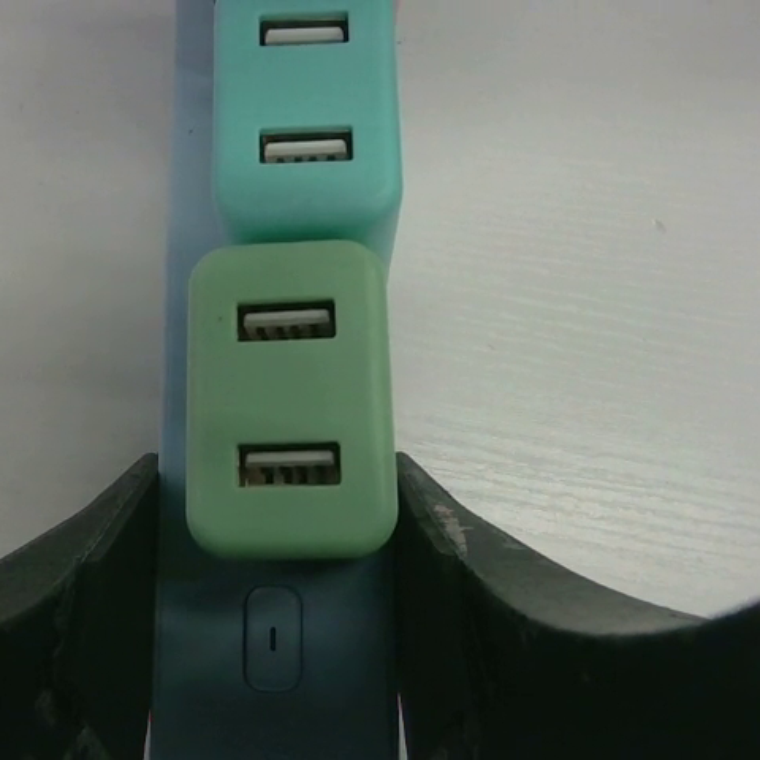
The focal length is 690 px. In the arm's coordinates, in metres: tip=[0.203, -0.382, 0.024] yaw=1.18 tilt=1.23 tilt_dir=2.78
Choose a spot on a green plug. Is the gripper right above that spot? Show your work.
Green plug: at (292, 398)
Going straight down, the gripper lands at: (277, 467)
Error right in the picture ≈ 0.008 m
Error up in the picture ≈ -0.006 m, after correcting for the viewing angle (in raw pixels, the point is above the landing spot)
Picture right, in the arm's axes = (cos(yaw), sin(yaw)) = (cos(1.18), sin(1.18)) = (0.381, 0.925)
Picture up, in the arm's axes = (-sin(yaw), cos(yaw)) = (-0.925, 0.381)
Move = error right · picture right + error up · picture up = 0.008 · (0.381, 0.925) + (-0.006) · (-0.925, 0.381) = (0.009, 0.005) m
Goal = tip + move = (0.203, -0.382) + (0.009, 0.005) = (0.212, -0.377) m
Distance to move = √(0.009² + 0.005²) = 0.010 m
Lined up (within 0.02 m)? 0.010 < 0.02, so yes
